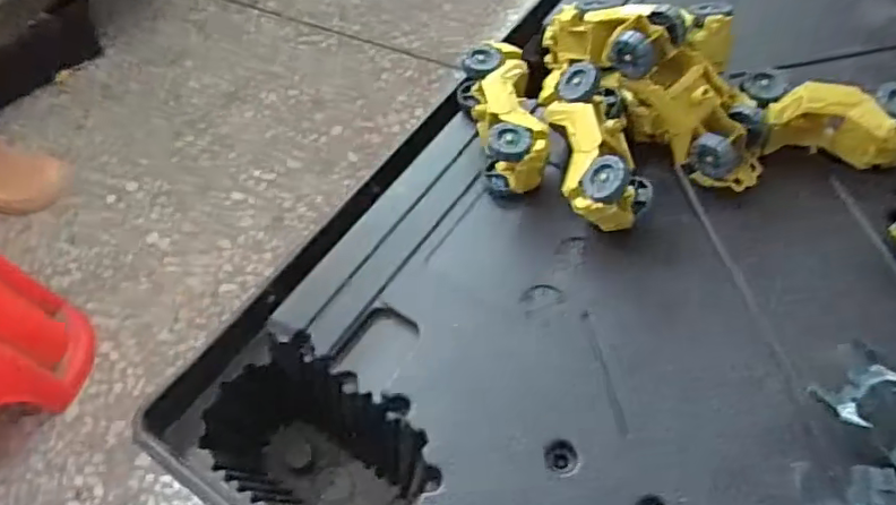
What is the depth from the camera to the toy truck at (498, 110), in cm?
61.6
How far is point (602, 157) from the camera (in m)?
0.547
